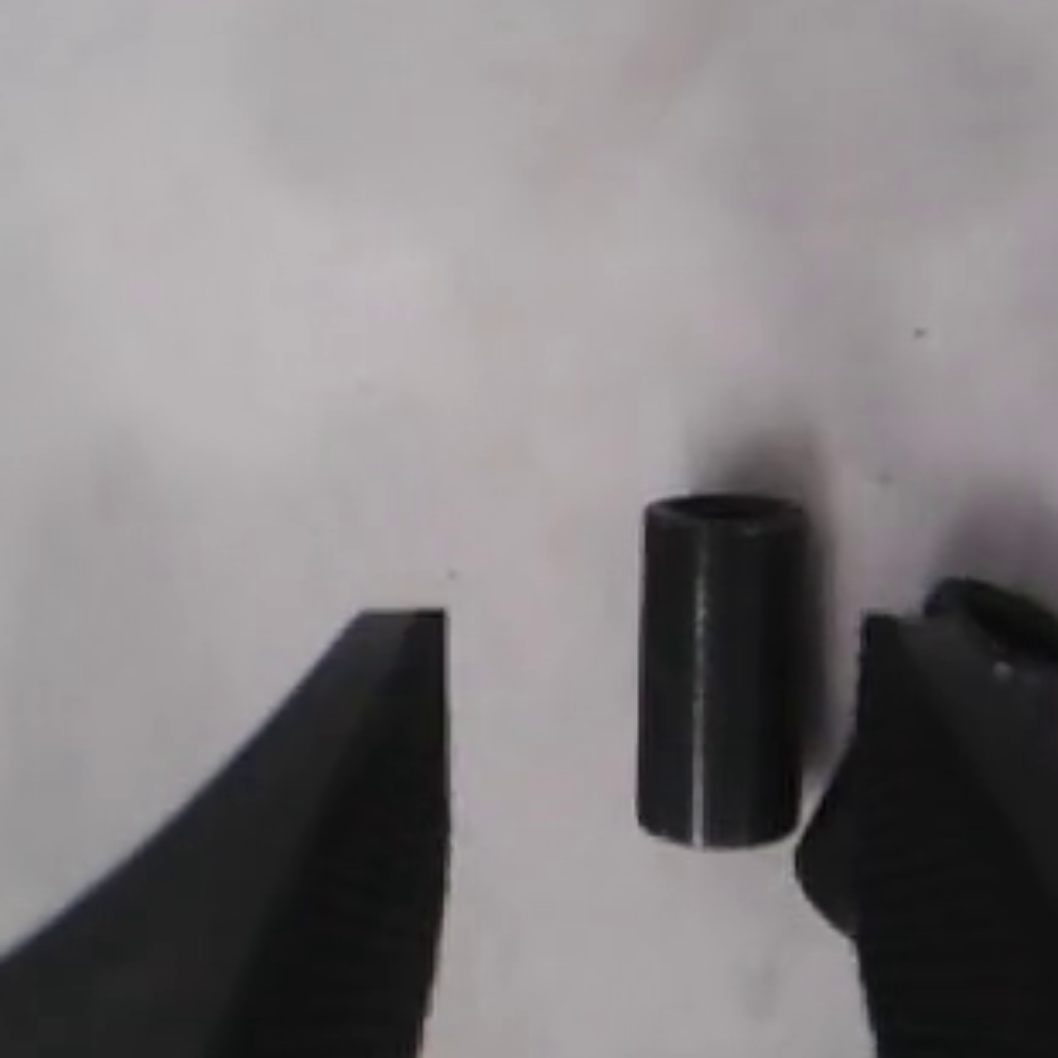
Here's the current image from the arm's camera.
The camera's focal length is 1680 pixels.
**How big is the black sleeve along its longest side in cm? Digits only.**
3.5

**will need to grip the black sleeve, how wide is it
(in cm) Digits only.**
2.1

